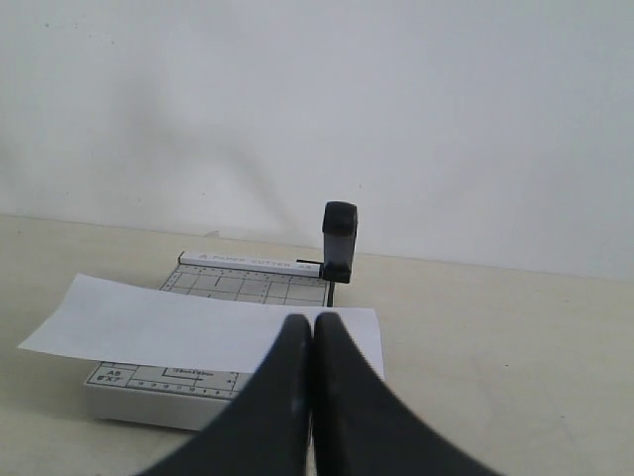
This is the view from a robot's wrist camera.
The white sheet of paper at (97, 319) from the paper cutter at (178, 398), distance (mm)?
Estimated: 134 mm.
